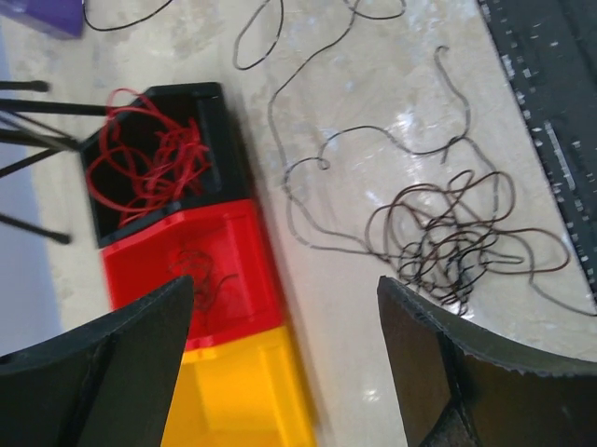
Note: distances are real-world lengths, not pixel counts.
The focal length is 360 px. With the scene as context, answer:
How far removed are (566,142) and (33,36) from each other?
0.770 metres

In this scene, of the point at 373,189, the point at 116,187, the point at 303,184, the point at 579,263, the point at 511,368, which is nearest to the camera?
the point at 511,368

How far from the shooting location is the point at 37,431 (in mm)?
61

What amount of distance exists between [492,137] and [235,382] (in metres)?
0.344

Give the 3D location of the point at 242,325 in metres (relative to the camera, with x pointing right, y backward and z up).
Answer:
(-0.054, -0.317, -0.086)

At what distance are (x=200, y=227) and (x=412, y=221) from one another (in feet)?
0.671

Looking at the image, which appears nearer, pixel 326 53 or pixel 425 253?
pixel 425 253

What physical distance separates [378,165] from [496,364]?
0.254 m

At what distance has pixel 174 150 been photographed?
42.6 centimetres

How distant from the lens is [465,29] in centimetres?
26.5

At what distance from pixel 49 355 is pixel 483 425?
85mm

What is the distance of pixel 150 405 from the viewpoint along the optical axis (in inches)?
4.16

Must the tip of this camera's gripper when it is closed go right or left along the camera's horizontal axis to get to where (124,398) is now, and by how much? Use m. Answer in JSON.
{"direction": "left", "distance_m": 0.037}

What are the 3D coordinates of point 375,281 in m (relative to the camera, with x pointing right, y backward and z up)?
(0.061, -0.311, -0.047)

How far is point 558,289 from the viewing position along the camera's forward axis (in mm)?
243

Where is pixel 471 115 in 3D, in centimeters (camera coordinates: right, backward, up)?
(12.3, -26.5, 8.2)

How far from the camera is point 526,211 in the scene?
0.250m

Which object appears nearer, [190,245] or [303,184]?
[303,184]

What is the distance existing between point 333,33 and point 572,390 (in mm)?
335

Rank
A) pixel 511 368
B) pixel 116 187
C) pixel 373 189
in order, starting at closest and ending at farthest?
pixel 511 368
pixel 373 189
pixel 116 187

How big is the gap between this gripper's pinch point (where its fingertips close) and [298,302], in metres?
0.209

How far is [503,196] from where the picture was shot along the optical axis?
0.257 meters

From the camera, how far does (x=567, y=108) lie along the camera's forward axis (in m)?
0.233

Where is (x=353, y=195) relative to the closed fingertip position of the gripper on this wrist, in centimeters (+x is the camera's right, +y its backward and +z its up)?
(5.0, -16.9, 5.2)

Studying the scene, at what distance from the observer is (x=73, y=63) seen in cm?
54.1

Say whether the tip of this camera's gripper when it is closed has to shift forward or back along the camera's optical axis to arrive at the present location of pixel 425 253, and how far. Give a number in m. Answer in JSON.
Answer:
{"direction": "forward", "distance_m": 0.139}

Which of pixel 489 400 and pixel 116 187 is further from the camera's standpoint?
pixel 116 187
